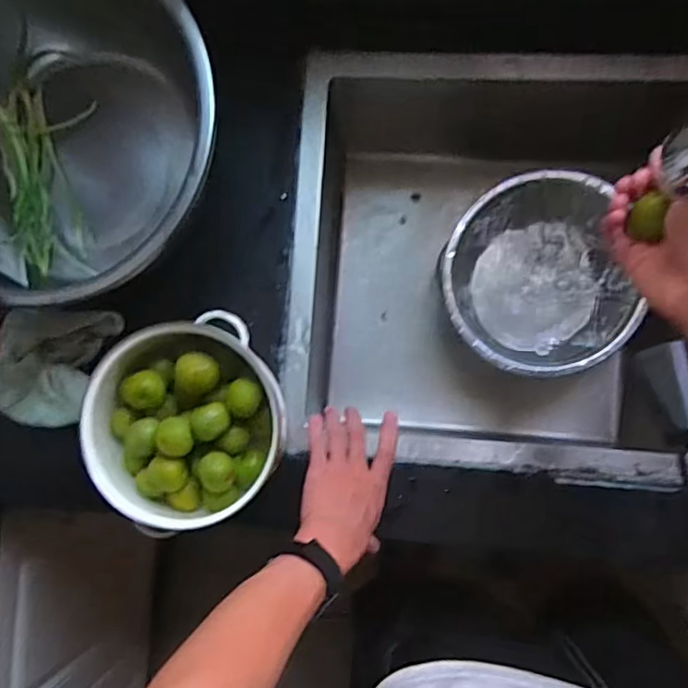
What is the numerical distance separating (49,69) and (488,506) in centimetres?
65.9

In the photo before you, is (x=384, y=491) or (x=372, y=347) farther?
(x=372, y=347)

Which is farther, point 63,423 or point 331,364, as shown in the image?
point 331,364

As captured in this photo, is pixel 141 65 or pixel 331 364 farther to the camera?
pixel 331 364

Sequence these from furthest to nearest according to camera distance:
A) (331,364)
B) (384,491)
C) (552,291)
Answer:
1. (331,364)
2. (552,291)
3. (384,491)

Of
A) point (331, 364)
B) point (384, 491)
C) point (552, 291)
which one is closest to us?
point (384, 491)

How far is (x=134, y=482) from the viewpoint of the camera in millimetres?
608

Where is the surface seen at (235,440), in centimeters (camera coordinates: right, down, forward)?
(-11.4, 10.2, 60.9)

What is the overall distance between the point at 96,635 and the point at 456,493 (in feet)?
2.207

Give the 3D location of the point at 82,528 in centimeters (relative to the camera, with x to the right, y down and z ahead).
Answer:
(-40.0, 28.4, 86.5)

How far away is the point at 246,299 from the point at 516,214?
1.095 ft

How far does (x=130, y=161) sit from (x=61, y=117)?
0.278 ft

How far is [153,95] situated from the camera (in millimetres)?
682

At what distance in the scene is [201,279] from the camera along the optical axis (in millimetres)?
691

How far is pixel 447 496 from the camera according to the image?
0.626 metres

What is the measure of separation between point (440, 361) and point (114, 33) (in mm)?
530

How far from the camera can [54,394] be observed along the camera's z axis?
0.635 metres

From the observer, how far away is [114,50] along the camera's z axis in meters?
0.655

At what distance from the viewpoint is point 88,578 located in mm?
880

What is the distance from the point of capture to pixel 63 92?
0.685m

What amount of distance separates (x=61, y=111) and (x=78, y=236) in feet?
0.445

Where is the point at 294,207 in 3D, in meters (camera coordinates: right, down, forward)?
(-0.054, -0.138, 0.662)

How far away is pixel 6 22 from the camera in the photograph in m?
0.676
